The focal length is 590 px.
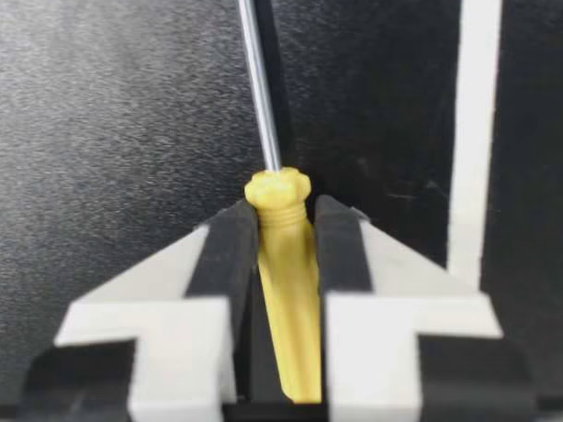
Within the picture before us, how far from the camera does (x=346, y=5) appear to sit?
15.0cm

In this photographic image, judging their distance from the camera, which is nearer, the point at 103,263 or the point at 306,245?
the point at 306,245

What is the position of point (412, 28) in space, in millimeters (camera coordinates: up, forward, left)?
(47, 151, -34)

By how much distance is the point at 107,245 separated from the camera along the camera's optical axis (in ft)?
0.561

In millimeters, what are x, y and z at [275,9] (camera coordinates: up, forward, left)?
(52, 150, 1)

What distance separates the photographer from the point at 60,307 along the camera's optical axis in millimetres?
178

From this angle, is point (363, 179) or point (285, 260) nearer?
point (285, 260)

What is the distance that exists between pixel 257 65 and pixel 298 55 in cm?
1.2

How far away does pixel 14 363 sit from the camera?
184 mm

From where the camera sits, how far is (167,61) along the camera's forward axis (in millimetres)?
155

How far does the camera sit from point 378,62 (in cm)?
15.4

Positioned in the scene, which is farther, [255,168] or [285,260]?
[255,168]

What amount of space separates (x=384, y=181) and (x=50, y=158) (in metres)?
0.094

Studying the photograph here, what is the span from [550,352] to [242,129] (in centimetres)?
11.3

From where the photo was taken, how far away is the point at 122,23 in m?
0.153

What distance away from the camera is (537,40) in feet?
0.494

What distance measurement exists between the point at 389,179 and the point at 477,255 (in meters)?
0.034

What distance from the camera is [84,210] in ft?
0.551

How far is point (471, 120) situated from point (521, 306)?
5.8 centimetres

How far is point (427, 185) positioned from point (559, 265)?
46 mm

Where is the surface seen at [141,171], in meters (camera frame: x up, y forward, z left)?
(0.011, 0.164, 0.039)
